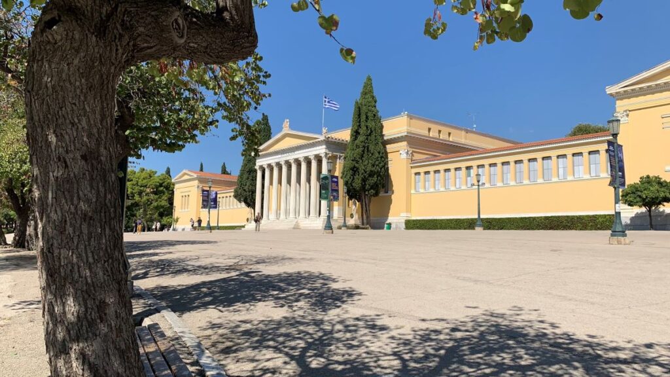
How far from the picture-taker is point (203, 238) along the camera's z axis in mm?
24891

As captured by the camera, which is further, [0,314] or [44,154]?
[0,314]

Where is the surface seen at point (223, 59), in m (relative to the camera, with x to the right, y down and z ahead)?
(-0.87, -1.01, 3.43)

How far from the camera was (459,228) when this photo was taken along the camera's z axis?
118 feet

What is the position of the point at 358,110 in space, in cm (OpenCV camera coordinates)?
(219, -737, 4141)

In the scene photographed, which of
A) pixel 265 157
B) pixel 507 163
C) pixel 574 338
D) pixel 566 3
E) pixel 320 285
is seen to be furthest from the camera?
pixel 265 157

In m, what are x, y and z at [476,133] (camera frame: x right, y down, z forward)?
(16.17, -6.34, 50.41)

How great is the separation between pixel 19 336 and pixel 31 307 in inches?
75.6

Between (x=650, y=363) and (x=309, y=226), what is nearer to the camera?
(x=650, y=363)

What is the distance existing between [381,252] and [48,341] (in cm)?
1126

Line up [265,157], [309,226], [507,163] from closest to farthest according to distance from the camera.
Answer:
1. [507,163]
2. [309,226]
3. [265,157]

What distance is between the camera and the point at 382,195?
44.6 metres

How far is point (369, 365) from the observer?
12.4 ft

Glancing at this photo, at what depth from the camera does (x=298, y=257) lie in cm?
1255

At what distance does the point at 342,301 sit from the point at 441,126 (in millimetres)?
42392

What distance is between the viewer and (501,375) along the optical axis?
348 cm

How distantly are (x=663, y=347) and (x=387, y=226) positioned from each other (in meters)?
37.5

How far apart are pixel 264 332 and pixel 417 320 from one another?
1.78 metres

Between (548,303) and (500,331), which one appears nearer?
(500,331)

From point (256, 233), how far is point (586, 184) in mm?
23354

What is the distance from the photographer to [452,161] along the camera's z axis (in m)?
39.0

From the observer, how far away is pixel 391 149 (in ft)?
143

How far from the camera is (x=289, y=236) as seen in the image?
987 inches
